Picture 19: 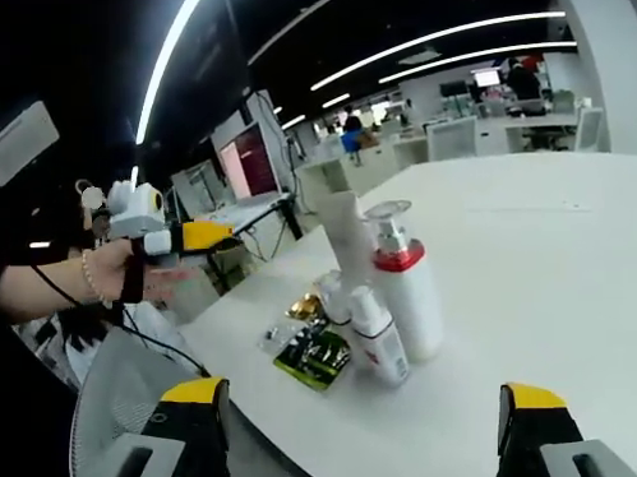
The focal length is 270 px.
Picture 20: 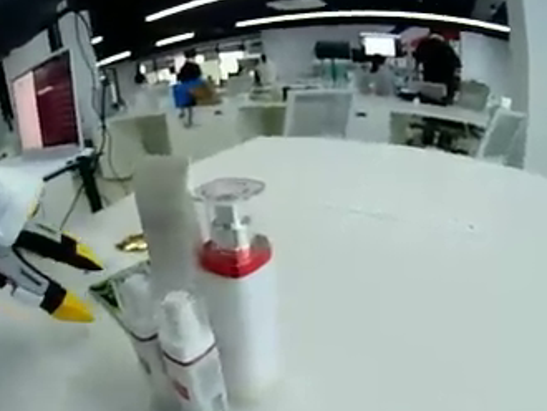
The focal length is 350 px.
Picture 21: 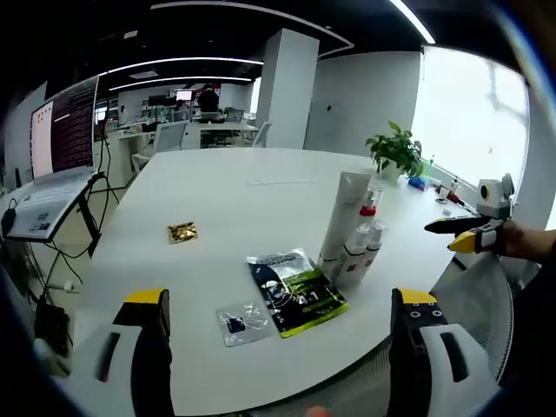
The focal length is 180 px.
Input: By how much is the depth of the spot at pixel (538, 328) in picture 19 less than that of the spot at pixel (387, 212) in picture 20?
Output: 0.380 metres
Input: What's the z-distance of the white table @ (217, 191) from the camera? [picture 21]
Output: 0.549 metres
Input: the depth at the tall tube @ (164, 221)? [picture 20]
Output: 0.216 metres
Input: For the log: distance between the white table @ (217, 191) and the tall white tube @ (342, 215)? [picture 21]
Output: 0.414 metres
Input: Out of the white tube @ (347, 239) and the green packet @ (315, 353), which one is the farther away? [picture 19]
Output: the green packet
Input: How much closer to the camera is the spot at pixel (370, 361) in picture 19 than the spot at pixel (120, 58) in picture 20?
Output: 4.653 metres
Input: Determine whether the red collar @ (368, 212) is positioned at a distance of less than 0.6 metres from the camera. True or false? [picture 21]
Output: true
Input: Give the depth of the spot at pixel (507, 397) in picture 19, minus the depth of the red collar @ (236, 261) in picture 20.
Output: -0.132 metres
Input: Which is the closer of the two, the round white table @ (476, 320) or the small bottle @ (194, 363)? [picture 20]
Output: the small bottle
